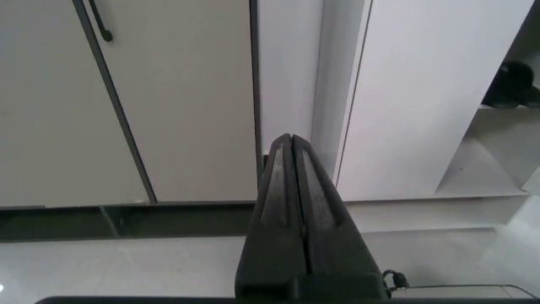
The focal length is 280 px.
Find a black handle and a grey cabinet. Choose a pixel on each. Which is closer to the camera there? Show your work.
Black handle: pixel (99, 21), depth ≈ 40.7 cm
Grey cabinet: pixel (181, 101), depth ≈ 47.1 cm
Compare the depths: 40.7 < 47.1
Closer: black handle
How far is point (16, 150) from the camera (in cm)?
51.7
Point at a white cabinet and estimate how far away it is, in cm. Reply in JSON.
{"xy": [423, 93], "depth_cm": 46.4}
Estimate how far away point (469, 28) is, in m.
0.408
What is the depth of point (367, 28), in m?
0.402
